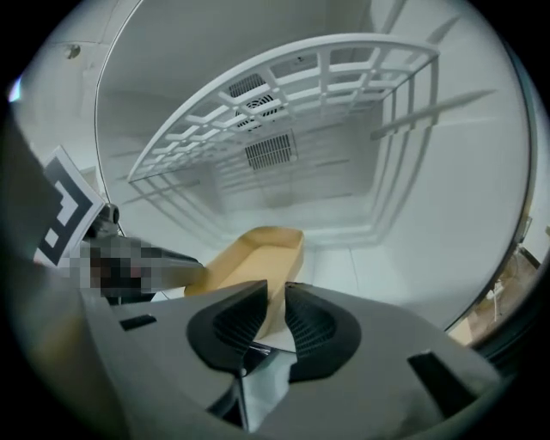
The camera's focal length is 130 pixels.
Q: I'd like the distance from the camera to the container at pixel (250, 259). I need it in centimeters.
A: 21.7
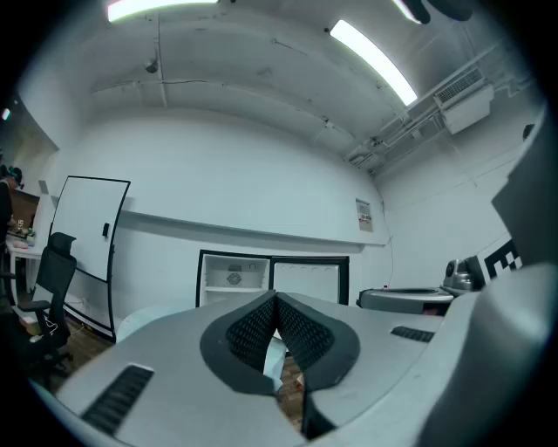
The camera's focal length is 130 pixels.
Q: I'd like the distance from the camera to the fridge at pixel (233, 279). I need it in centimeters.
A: 85.8
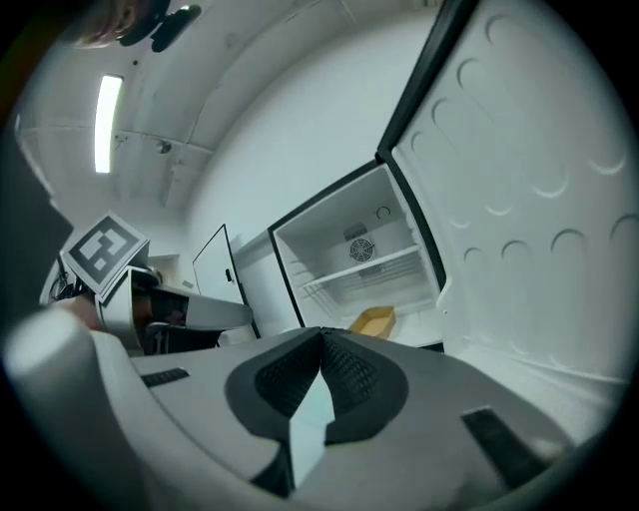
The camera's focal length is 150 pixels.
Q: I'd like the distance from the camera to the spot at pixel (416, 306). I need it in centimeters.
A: 43.9
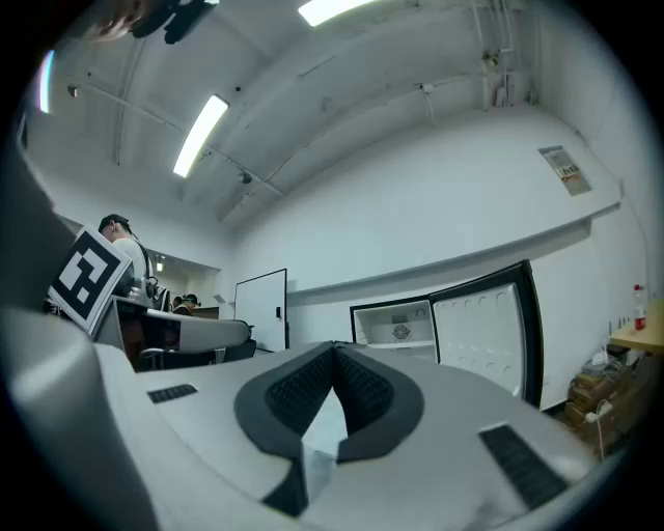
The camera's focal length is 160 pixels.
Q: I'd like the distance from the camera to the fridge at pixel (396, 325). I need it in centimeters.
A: 84.3
